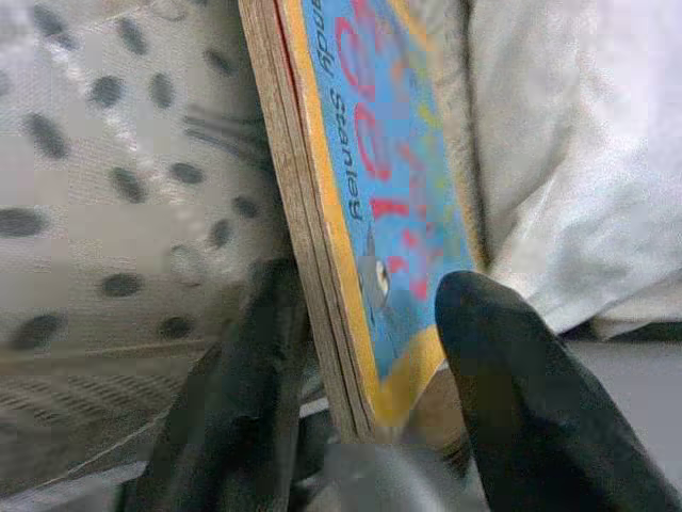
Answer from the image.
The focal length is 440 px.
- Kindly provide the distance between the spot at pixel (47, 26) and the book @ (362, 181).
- 7.1 centimetres
